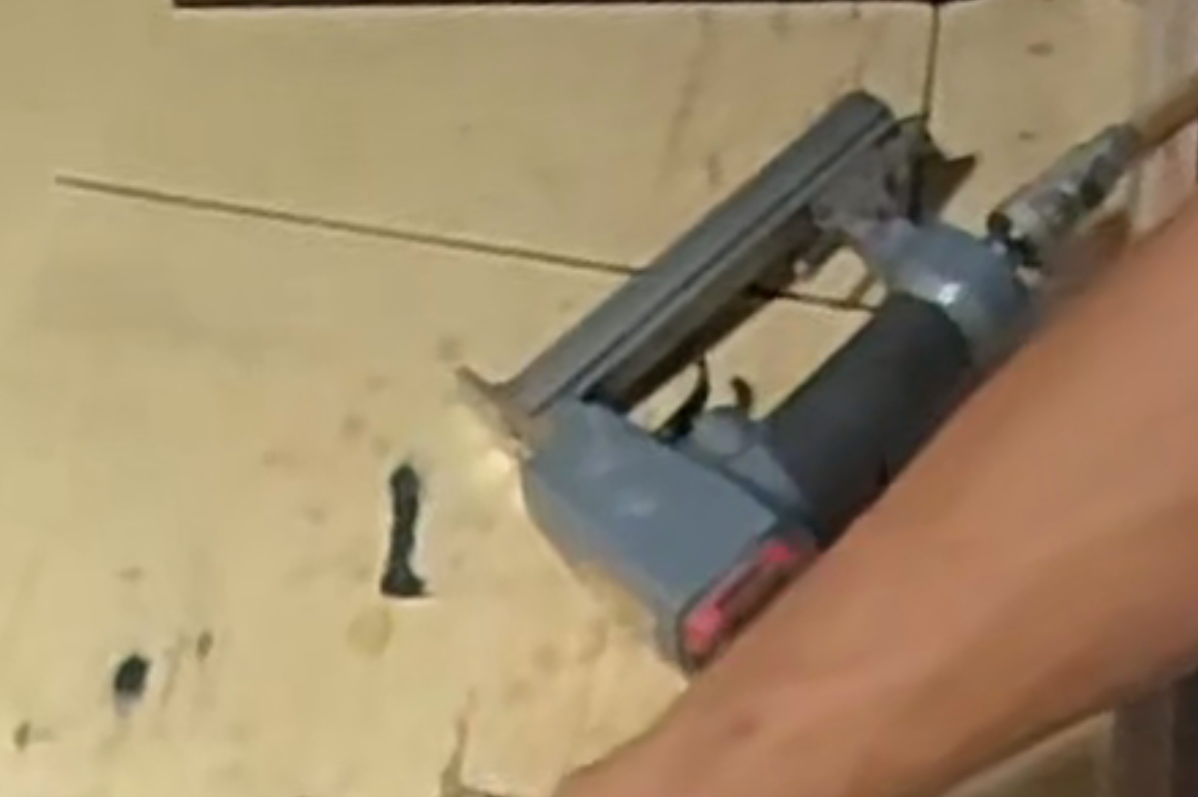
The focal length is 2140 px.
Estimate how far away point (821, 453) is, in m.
0.683
